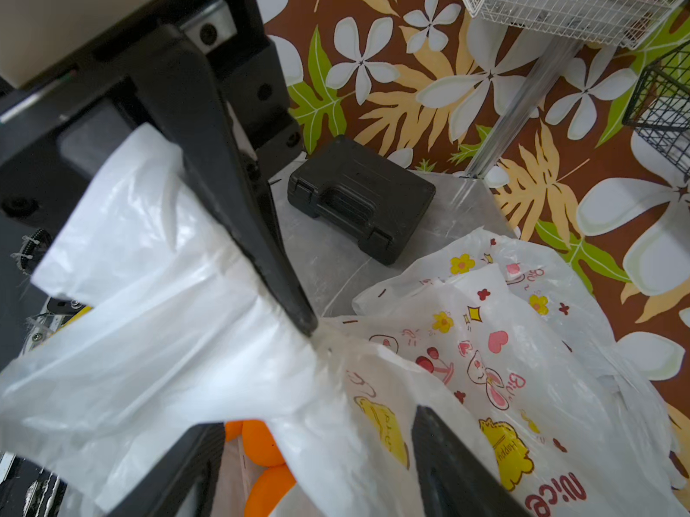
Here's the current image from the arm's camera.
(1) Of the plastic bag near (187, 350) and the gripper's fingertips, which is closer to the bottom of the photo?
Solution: the gripper's fingertips
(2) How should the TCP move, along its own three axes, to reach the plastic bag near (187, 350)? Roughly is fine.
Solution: 4 centimeters to the left, 3 centimeters up, 0 centimeters back
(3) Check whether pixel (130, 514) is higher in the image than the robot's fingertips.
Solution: no
